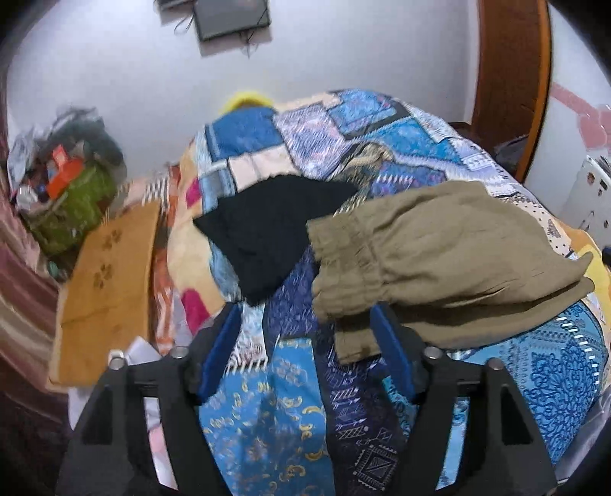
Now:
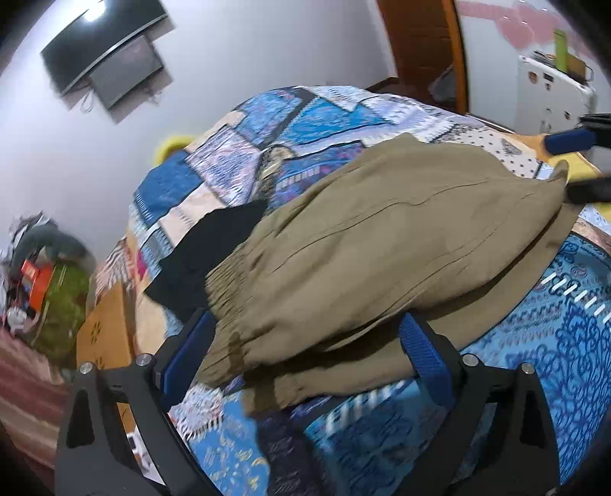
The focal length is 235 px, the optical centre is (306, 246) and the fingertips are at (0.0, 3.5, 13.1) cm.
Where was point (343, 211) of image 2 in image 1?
[458, 219]
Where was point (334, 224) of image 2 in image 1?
[458, 226]
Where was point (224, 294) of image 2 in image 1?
[332, 245]
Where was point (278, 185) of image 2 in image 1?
[379, 177]
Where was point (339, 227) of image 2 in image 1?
[459, 228]
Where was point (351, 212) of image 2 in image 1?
[462, 222]
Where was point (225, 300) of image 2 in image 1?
[334, 250]
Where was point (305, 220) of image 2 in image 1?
[426, 213]
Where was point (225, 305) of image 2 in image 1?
[332, 254]
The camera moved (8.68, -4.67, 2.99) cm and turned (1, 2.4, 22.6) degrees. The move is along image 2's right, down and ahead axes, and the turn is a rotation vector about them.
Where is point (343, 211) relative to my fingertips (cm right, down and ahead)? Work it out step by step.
Same point in image 1: (458, 219)
Lens distortion: too large to triangulate
Depth by eye ≈ 15.3 cm
Right of the camera = (x − centre x) × depth / focal length = (343 − 306) × 15.3 / 235 = 2.4 cm
Down from the camera = (y − centre y) × depth / focal length = (211 − 246) × 15.3 / 235 = -2.3 cm
From the fingertips = (right, down, depth) − fingertips = (2.4, -2.3, 15.3) − (0.0, 3.5, 13.1) = (2.4, -5.8, 2.2) cm
Between the fingers? no
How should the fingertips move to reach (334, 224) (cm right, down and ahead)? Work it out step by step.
Same point in image 1: (458, 226)
Lens distortion: too large to triangulate
Depth by eye ≈ 14.4 cm
Right of the camera = (x − centre x) × depth / focal length = (334 − 306) × 14.4 / 235 = 1.7 cm
Down from the camera = (y − centre y) × depth / focal length = (224 − 246) × 14.4 / 235 = -1.3 cm
From the fingertips = (right, down, depth) − fingertips = (1.7, -1.3, 14.4) − (0.0, 3.5, 13.1) = (1.7, -4.8, 1.3) cm
Between the fingers? no
